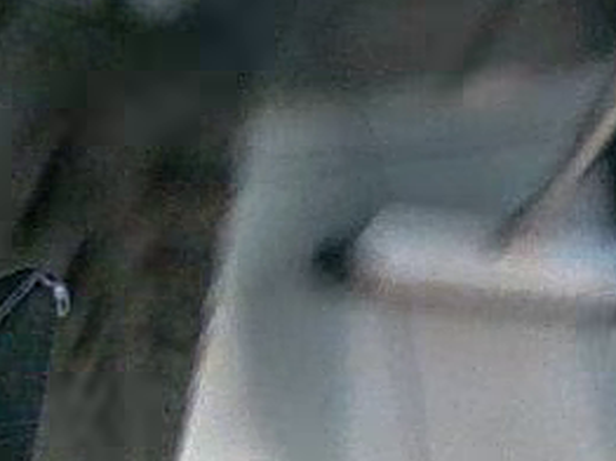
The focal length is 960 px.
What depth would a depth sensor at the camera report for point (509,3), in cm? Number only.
56.5
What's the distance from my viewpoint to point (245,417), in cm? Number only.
70.5
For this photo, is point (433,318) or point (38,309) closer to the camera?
point (38,309)
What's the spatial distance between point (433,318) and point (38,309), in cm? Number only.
64.0
